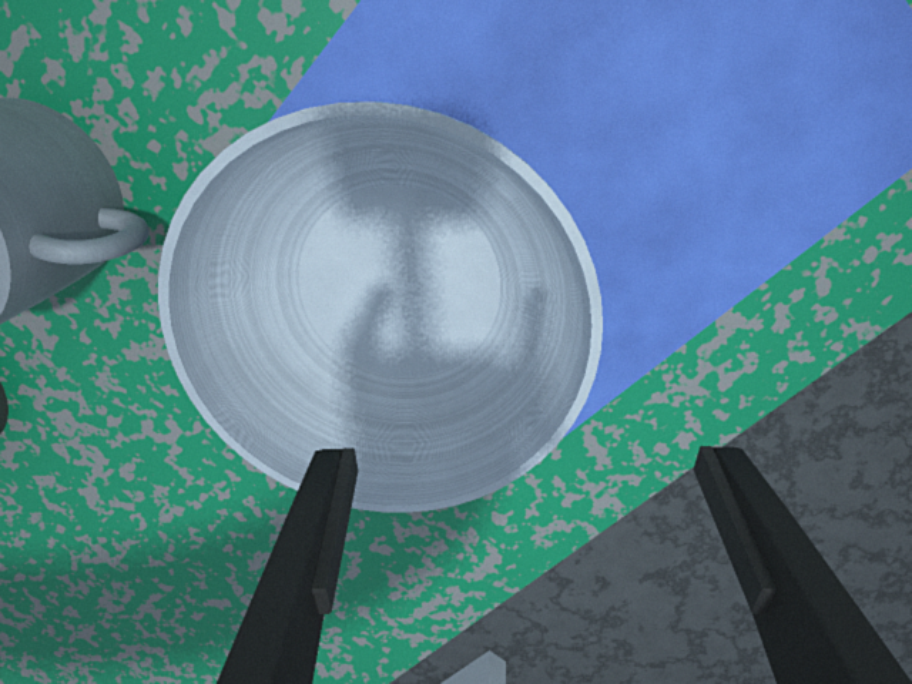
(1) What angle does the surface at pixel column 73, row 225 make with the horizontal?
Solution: 89°
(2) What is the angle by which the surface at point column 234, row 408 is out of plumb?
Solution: 12°
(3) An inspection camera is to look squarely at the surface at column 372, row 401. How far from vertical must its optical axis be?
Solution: 44°
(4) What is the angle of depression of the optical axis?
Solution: 64°
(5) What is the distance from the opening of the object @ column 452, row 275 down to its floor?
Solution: 6.3 cm
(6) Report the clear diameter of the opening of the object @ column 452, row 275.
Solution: 18.2 cm
